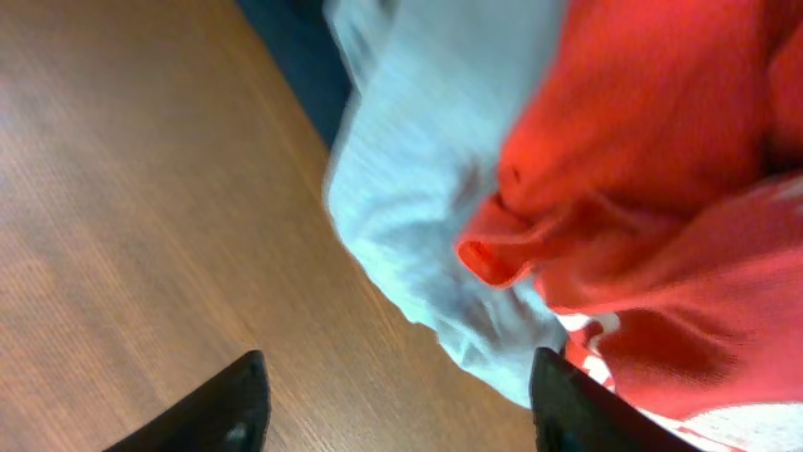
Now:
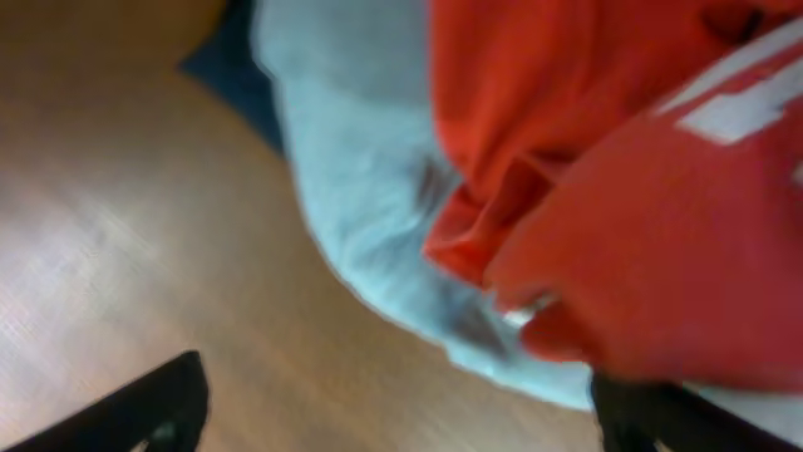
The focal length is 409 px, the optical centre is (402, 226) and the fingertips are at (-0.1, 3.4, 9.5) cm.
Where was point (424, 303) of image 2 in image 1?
[441, 287]
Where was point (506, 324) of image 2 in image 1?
[507, 318]
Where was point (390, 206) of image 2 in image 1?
[431, 195]
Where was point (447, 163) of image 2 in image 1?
[490, 171]
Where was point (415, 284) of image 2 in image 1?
[436, 269]
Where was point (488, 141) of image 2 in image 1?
[552, 169]
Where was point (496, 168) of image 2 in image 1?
[549, 193]
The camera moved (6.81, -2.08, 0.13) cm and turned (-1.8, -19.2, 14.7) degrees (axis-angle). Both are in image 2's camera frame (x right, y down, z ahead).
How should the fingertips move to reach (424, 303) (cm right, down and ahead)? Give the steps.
Match in image 1: (441, 287)
Lens distortion: small
Corrected for the turn = (441, 287) rotated by (1.8, 19.2, -14.7) degrees = (602, 248)
Parallax in x = 602 - 424 = 178 px
Pixels from centre = 602 - 402 = 200 px
Depth = (focal length * move right - pixels from centre * move ahead) / parallax = (409 * 6.81 - 200 * 0.13) / 178 = (2785.29 - 26) / 178 = 2759.29 / 178 = 15.5 cm
Right of the camera = (x - centre x) * depth / focal length = (424 - 402) * 15.5 / 409 = 0.8 cm
Down from the camera = (y - centre y) * depth / focal length = (303 - 226) * 15.5 / 409 = 2.9 cm
Offset = (right, down, depth) - fingertips = (0.8, 2.9, 15.5) - (-0.1, 3.4, 9.5) = (0.9, -0.5, 6.0) cm
Between the fingers? no
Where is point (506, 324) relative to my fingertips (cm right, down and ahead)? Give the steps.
Match in image 1: (507, 318)
Lens distortion: small
Corrected for the turn = (507, 318) rotated by (1.8, 19.2, -14.7) degrees = (694, 265)
Parallax in x = 694 - 506 = 188 px
Pixels from centre = 694 - 402 = 292 px
Depth = (focal length * move right - pixels from centre * move ahead) / parallax = (409 * 6.81 - 292 * 0.13) / 188 = (2785.29 - 37.96) / 188 = 2747.33 / 188 = 14.6 cm
Right of the camera = (x - centre x) * depth / focal length = (506 - 402) * 14.6 / 409 = 3.7 cm
Down from the camera = (y - centre y) * depth / focal length = (324 - 226) * 14.6 / 409 = 3.5 cm
Offset = (right, down, depth) - fingertips = (3.7, 3.5, 14.6) - (-0.1, 3.4, 9.5) = (3.8, 0.1, 5.1) cm
Between the fingers? no
